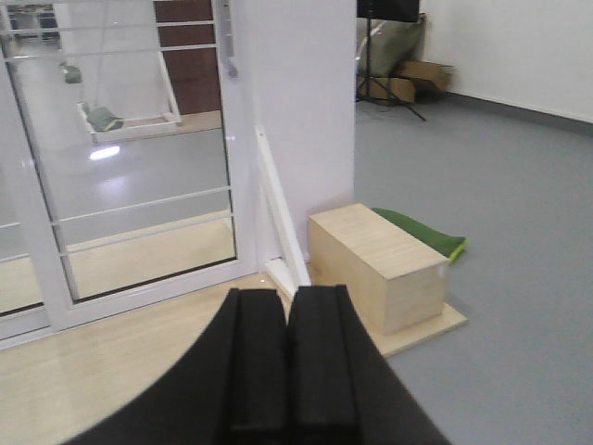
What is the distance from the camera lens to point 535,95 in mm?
3562

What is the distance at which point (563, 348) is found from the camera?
1.370 m

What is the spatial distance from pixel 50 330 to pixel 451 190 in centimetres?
198.9

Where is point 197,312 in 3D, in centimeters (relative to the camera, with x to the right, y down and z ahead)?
(-30.1, 37.8, 158.1)

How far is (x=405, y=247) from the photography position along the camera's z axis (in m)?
1.523

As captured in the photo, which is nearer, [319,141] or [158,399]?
[158,399]

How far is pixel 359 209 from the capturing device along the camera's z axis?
5.904 feet

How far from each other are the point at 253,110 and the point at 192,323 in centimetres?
73.9

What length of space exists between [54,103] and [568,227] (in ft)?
6.751

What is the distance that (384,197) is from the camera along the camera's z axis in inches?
97.08

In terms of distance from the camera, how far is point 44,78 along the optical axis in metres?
1.283

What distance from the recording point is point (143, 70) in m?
1.382

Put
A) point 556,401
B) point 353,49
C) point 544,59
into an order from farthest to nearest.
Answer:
point 544,59 > point 353,49 > point 556,401

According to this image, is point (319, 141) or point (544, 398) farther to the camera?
point (319, 141)

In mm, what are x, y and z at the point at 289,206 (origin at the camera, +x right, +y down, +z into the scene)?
(14, 13, 1748)

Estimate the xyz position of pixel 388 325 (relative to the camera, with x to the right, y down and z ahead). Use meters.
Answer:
(0.320, 0.383, 1.437)

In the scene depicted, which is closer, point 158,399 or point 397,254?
point 158,399

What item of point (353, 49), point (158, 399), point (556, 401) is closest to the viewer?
point (158, 399)

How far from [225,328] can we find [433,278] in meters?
1.447

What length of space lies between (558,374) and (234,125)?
1206 millimetres

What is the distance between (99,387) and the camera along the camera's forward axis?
4.242ft

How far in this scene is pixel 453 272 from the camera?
178.2 cm

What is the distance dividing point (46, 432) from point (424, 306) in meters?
1.119
